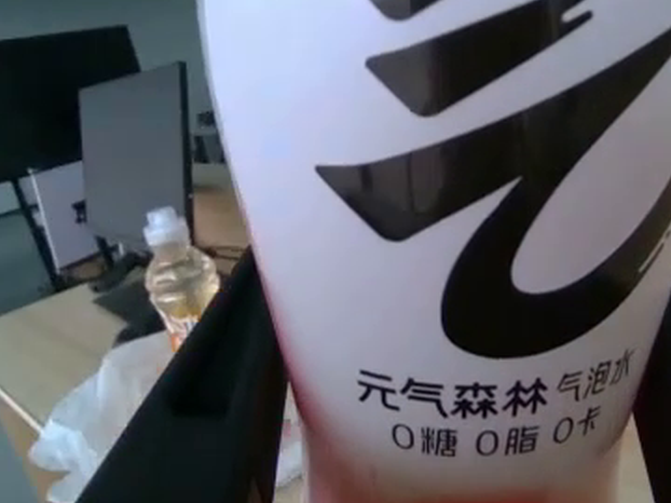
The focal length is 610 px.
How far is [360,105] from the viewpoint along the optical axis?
0.060m

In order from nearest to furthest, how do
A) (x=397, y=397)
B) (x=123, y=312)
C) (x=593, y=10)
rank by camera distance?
(x=593, y=10)
(x=397, y=397)
(x=123, y=312)

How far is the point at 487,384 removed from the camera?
2.94 inches

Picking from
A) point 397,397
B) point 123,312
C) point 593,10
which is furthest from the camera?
point 123,312

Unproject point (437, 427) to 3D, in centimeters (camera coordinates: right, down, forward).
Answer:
(1.3, 2.3, 7.9)

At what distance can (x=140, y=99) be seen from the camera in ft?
3.531

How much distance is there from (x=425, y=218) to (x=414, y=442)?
1.34 inches

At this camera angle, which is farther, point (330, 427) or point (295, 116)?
point (330, 427)

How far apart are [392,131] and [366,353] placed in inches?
1.17

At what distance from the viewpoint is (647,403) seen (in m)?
0.094

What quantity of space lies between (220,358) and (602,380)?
54 mm

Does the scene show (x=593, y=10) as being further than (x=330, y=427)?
No

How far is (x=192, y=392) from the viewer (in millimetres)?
85

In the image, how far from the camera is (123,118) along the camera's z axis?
45.63 inches

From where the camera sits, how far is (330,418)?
0.088m

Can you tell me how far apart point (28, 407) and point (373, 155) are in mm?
887

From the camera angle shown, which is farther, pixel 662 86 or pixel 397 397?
pixel 397 397

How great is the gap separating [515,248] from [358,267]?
0.018m

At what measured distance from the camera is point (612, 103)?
0.189 ft

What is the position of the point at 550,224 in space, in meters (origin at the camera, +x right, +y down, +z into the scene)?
(0.023, -0.003, 0.064)

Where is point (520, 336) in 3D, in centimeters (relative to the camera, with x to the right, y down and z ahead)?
(2.2, 1.0, 7.1)

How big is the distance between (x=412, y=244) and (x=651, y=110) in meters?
0.028

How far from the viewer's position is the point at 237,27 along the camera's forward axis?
2.54 inches
